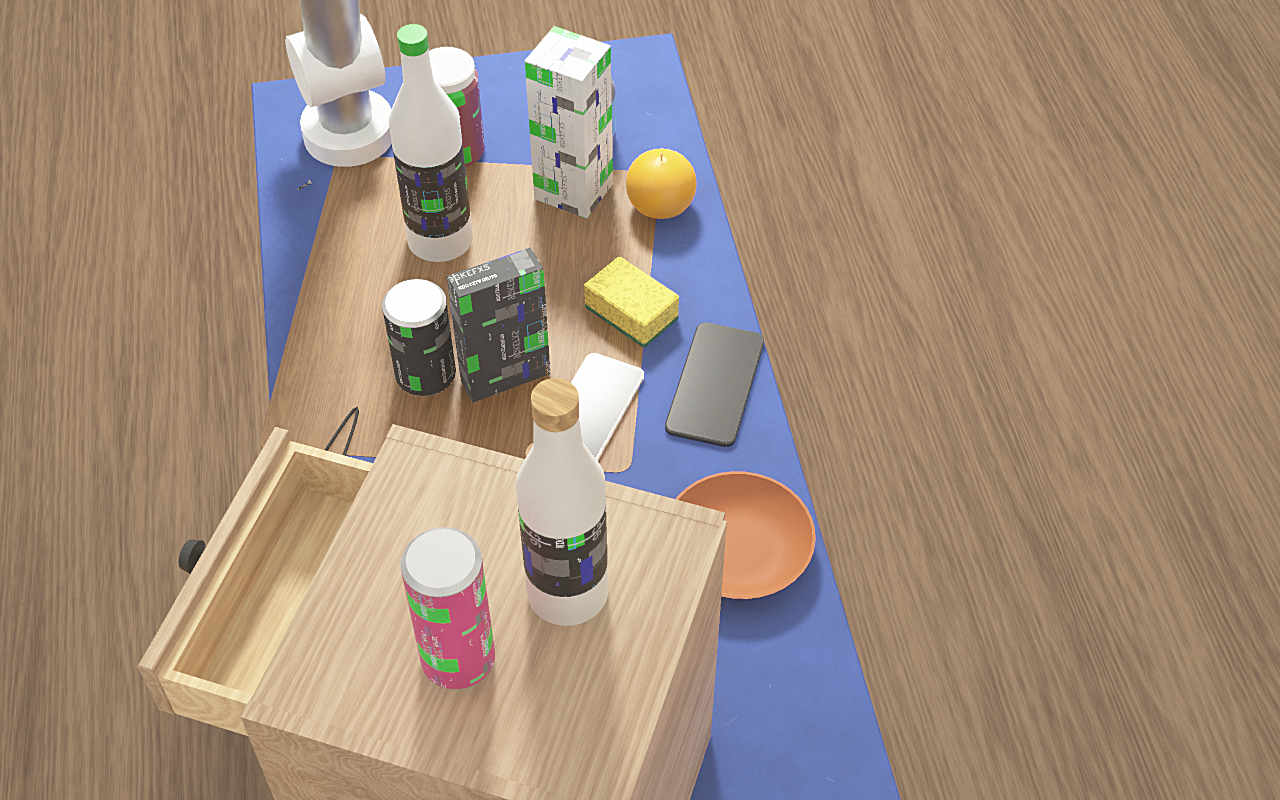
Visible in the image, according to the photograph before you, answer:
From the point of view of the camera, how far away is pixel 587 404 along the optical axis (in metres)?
1.76

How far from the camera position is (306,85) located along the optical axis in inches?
74.74

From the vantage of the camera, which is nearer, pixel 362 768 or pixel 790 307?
pixel 362 768

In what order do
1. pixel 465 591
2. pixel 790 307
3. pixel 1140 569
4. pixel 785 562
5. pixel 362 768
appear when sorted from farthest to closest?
pixel 790 307 → pixel 1140 569 → pixel 785 562 → pixel 362 768 → pixel 465 591

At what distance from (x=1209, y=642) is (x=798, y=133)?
122.9cm

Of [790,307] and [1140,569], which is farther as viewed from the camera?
[790,307]

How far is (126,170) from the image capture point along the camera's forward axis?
121.21 inches

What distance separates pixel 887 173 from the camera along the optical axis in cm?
307.5

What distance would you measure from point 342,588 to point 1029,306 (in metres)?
1.91

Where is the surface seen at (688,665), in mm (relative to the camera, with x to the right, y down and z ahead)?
(36, 200, 1242)

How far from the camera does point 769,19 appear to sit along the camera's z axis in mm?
3346

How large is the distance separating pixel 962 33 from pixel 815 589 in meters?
1.98

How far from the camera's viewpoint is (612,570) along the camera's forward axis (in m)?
1.23

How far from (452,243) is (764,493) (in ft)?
1.57

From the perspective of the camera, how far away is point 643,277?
6.008 ft

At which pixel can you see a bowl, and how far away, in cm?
(757, 531), 166.9 cm

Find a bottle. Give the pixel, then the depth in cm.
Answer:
(562,512), 108.4 cm

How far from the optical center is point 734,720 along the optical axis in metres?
1.54

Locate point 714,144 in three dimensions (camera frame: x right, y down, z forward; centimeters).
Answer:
(14.1, -48.3, 312.2)
